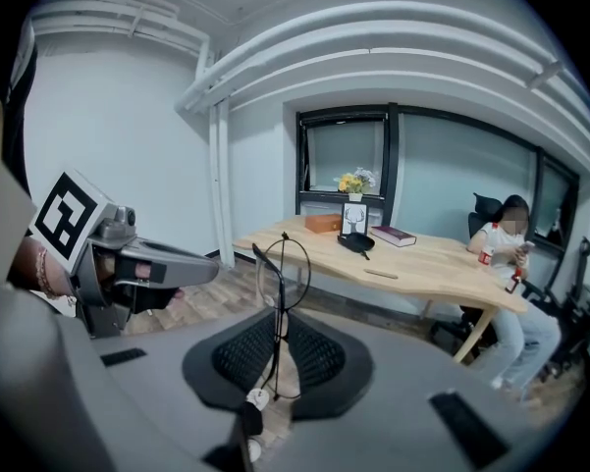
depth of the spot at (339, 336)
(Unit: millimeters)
It's about 68 mm away.
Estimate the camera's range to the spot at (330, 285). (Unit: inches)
It's roughly 57.4 in from the lens.
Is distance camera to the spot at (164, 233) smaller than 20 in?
no
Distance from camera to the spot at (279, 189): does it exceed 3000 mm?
no
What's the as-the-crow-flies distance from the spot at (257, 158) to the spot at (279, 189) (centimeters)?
approx 42.5 cm
